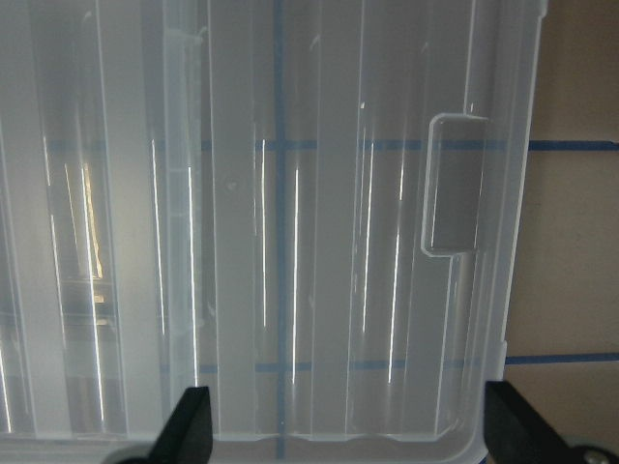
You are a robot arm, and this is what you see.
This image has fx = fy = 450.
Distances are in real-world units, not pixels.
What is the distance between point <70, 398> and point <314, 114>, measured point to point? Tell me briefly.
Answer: Between point <70, 398> and point <314, 114>, the distance is 403 mm.
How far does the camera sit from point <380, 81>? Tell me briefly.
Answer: The camera sees point <380, 81> at a depth of 438 mm.
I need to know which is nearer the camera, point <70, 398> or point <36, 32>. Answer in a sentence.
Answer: Checking point <70, 398> against point <36, 32>, the one with less depth is point <36, 32>.
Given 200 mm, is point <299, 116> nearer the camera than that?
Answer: No
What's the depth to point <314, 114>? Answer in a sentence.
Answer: From where the picture was taken, point <314, 114> is about 441 mm away.
